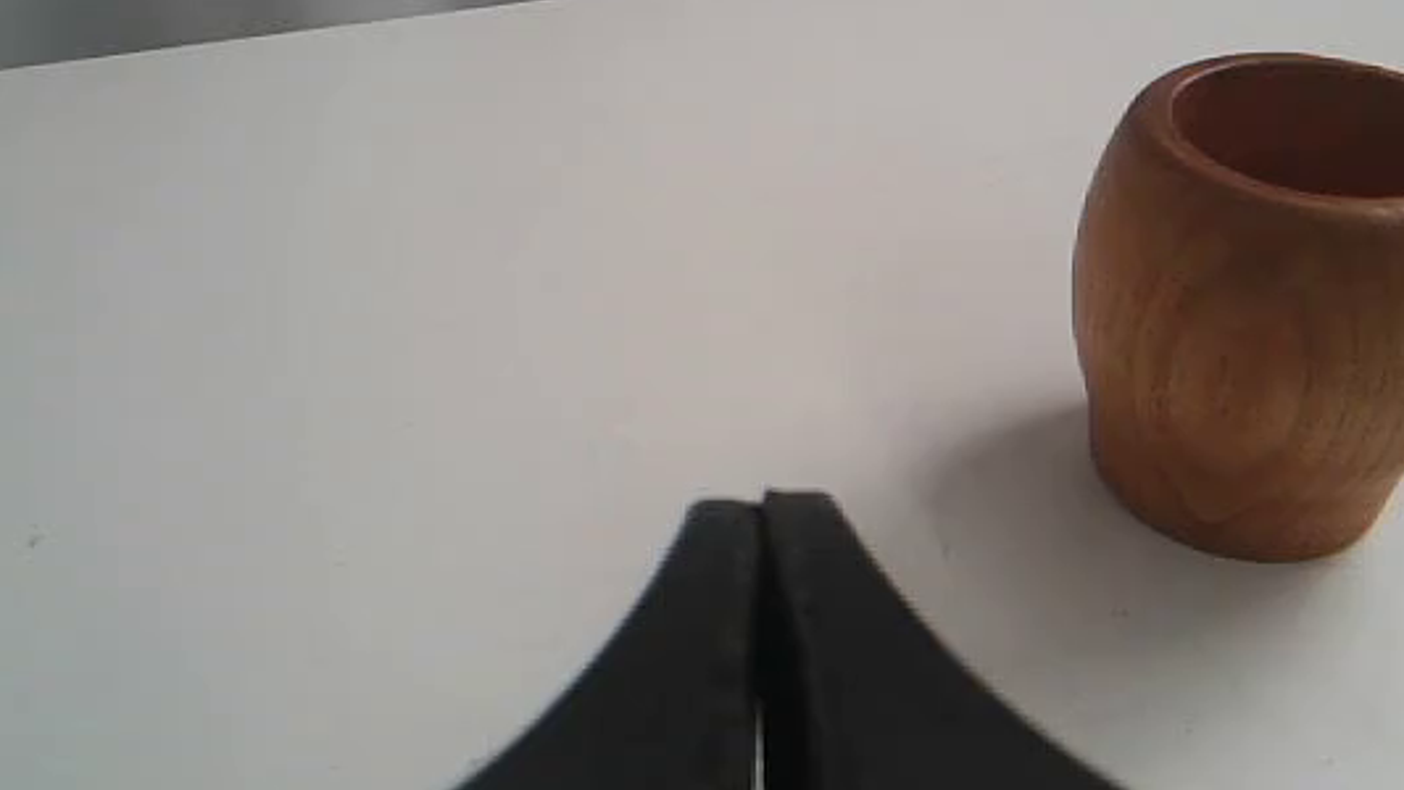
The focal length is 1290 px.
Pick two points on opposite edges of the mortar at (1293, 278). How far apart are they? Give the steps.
Real size ~ 12.6 cm
Endpoints: (1247, 560), (1330, 59)
Size in the image = sqrt((1330 - 1247)**2 + (560 - 59)**2) = 508 px
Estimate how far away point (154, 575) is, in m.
0.383
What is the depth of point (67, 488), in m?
0.413
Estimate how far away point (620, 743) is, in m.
0.075
